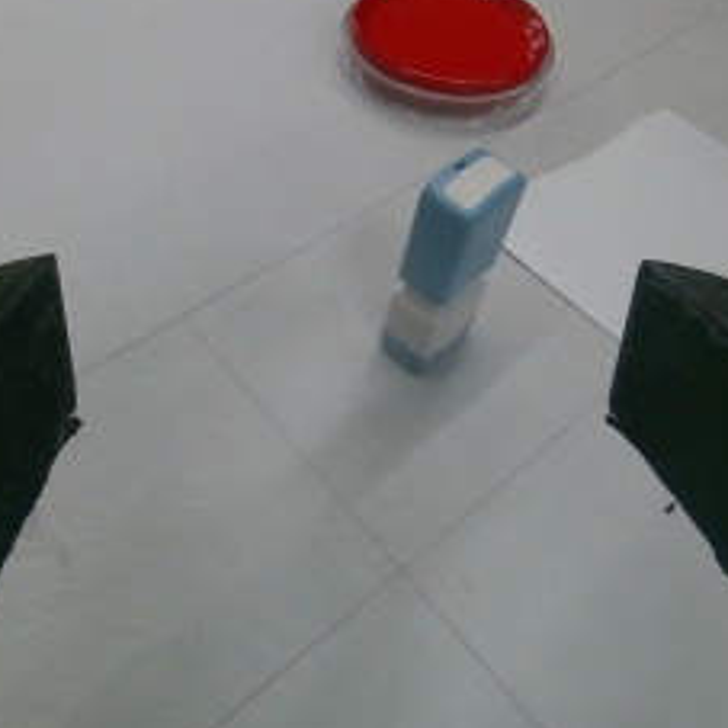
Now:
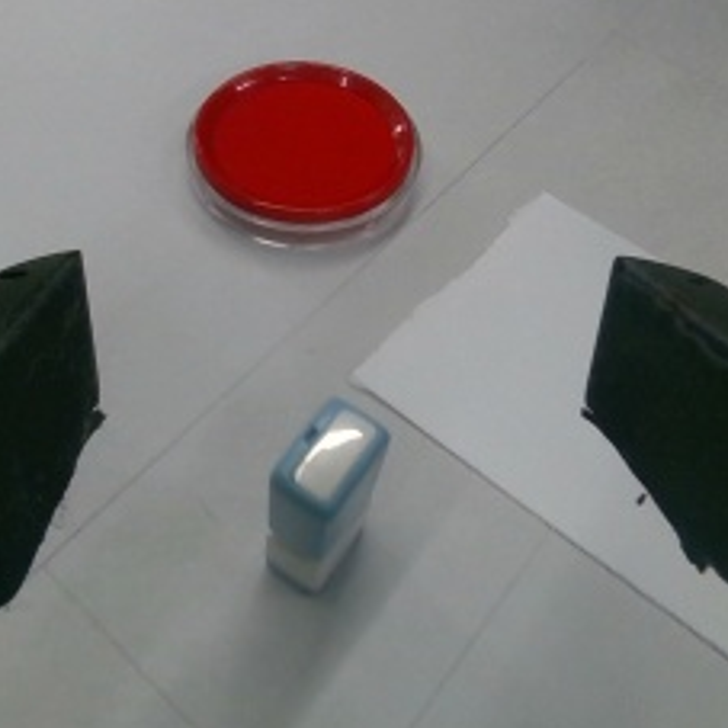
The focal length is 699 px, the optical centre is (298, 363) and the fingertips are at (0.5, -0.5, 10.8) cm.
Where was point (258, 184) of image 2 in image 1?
[404, 55]
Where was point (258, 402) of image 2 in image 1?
[383, 228]
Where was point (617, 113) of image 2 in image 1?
out of view
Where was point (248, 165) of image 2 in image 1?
[397, 41]
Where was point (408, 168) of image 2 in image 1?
[540, 69]
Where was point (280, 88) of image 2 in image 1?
out of view
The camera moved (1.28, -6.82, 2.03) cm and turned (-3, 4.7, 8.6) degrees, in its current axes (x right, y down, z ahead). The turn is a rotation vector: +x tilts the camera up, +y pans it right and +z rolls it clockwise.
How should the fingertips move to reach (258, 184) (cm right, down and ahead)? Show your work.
Same point in image 1: (404, 55)
Lens distortion: small
Corrected for the turn = (404, 55) rotated by (3, -4.7, -8.6) degrees = (297, 4)
Parallax in y = 4 − 184 = -180 px
Pixels from centre = 4 − 363 = -359 px
Depth = (focal length × move down − pixels from centre × move ahead) / parallax = (699 × (-6.82) − (-359) × 2.03) / (-180) = (-4767.18 − (-728.77)) / (-180) = -4038.41 / (-180) = 22.4 cm
Right of the camera = (x − centre x) × depth / focal length = (258 − 298) × 22.4 / 699 = -1.3 cm
Down from the camera = (y − centre y) × depth / focal length = (184 − 363) × 22.4 / 699 = -5.7 cm
From the fingertips = (right, down, depth) − fingertips = (-1.3, -5.7, 22.4) − (0.5, -0.5, 10.8) = (-1.8, -5.2, 11.6) cm
If I closed now, would that point be between the fingertips? no
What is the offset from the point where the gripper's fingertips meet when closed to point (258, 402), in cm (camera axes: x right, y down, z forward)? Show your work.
Same point in image 1: (383, 228)
Lens distortion: small
Corrected for the turn = (383, 228) rotated by (3, -4.7, -8.6) degrees = (302, 184)
Parallax in y = 184 − 402 = -218 px
Pixels from centre = 184 − 363 = -179 px
Depth = (focal length × move down − pixels from centre × move ahead) / parallax = (699 × (-6.82) − (-179) × 2.03) / (-218) = (-4767.18 − (-363.37)) / (-218) = -4403.81 / (-218) = 20.2 cm
Right of the camera = (x − centre x) × depth / focal length = (258 − 298) × 20.2 / 699 = -1.2 cm
Down from the camera = (y − centre y) × depth / focal length = (402 − 363) × 20.2 / 699 = 1.1 cm
From the fingertips = (right, down, depth) − fingertips = (-1.2, 1.1, 20.2) − (0.5, -0.5, 10.8) = (-1.7, 1.6, 9.4) cm
If I closed now, would that point be between the fingertips? no
